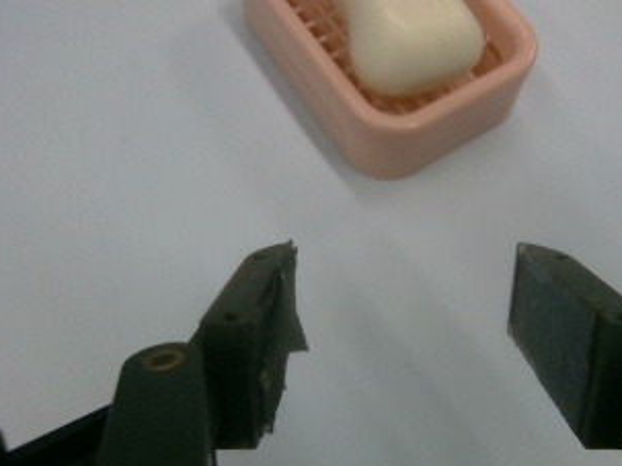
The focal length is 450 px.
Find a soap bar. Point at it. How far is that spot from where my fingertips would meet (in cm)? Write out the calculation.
Where the fingertips would meet: pixel (397, 272), depth: about 11.2 cm
Soap bar: pixel (415, 37), depth: about 16.0 cm
Ahead = object depth - fingertip depth = 16.0 - 11.2 = 4.8 cm
Right of the fingertips: about 1.0 cm
Down from the fingertips: about -8.2 cm
Total distance = sqrt(ahead^2 + right^2 + down^2) = sqrt(4.8^2 + 1.0^2 + (-8.2)^2) = 9.6 cm
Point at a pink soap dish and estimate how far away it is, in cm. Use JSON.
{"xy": [391, 134], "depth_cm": 15.8}
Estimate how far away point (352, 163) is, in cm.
18.7
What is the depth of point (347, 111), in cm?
16.5
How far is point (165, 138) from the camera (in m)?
0.19
